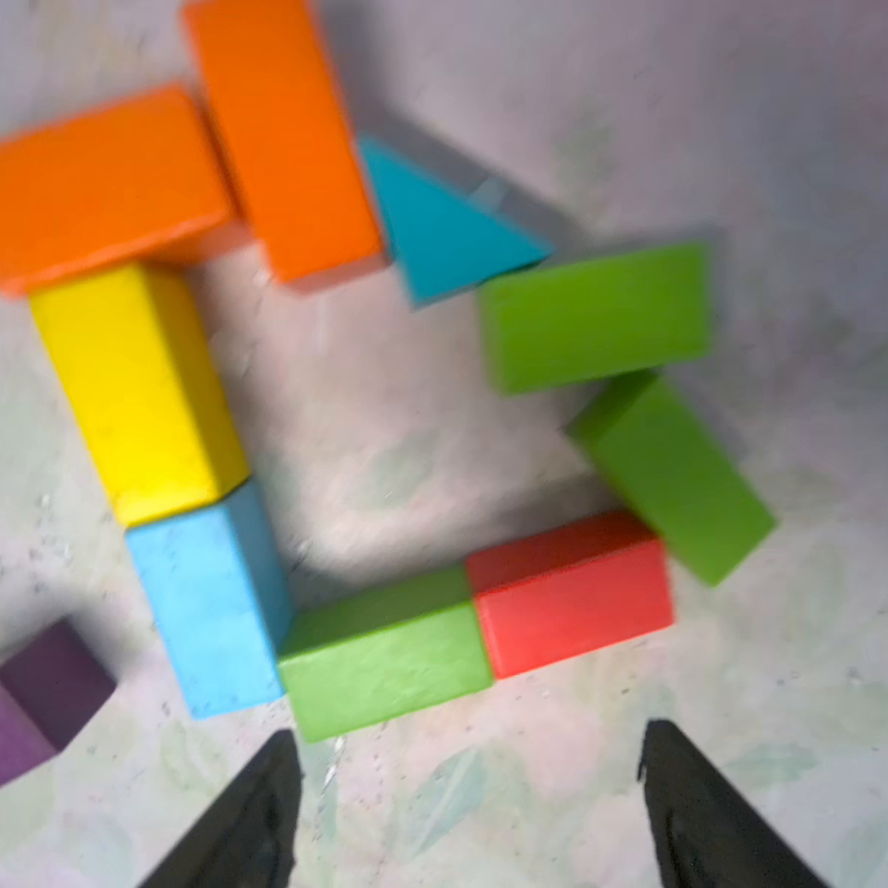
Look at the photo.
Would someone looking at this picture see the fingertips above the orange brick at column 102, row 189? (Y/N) N.
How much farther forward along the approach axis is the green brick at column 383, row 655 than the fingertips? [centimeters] 4.8 cm.
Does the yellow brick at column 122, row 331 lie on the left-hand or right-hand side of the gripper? Left.
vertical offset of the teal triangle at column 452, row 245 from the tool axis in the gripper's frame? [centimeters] 7.5 cm up.
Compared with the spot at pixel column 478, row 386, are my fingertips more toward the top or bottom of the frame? Bottom.
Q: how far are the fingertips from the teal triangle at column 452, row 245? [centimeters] 10.5 cm.
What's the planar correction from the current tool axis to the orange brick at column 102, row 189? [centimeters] 8.5 cm to the left, 8.7 cm up.
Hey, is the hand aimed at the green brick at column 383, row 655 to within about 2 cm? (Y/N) N.
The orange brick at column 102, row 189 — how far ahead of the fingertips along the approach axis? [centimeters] 6.8 cm.
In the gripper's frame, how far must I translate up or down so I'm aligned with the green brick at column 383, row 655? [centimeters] 3.1 cm down.
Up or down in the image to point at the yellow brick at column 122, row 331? Up.
